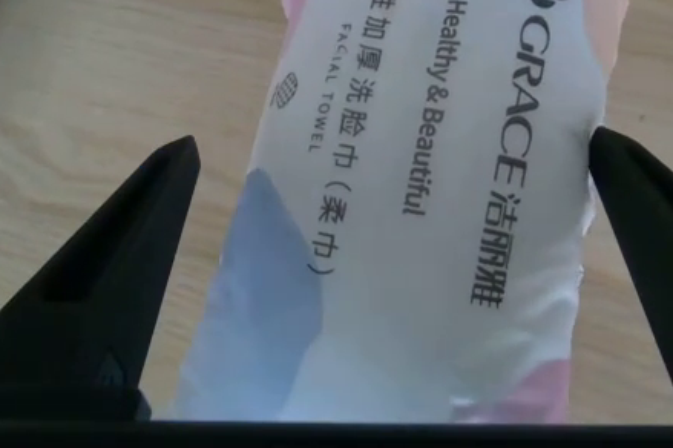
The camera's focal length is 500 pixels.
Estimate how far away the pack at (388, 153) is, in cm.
11.7
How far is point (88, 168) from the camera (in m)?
0.226
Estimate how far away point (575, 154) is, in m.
0.111
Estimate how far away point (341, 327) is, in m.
0.105
